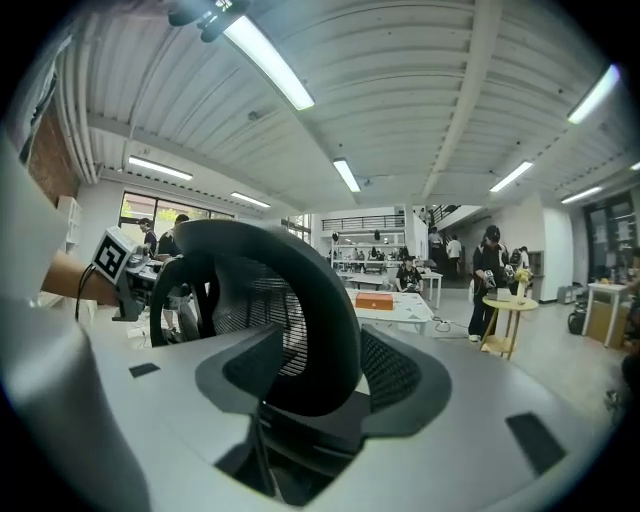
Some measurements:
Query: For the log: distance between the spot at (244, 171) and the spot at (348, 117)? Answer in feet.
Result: 7.7 feet
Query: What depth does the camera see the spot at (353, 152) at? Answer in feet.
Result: 7.4 feet
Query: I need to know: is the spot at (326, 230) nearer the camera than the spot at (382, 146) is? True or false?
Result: false
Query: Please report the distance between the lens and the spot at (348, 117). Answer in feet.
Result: 5.0 feet
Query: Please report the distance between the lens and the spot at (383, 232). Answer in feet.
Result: 13.0 feet
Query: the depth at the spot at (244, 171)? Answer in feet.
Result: 9.1 feet
